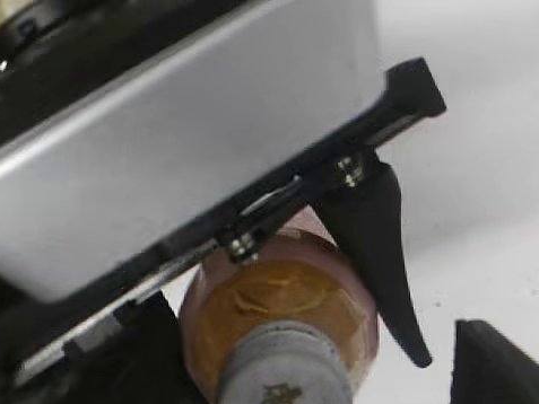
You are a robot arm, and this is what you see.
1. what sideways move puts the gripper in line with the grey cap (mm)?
left 7
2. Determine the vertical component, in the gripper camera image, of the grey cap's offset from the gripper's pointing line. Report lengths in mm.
down 2
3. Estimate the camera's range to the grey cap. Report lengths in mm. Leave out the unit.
118
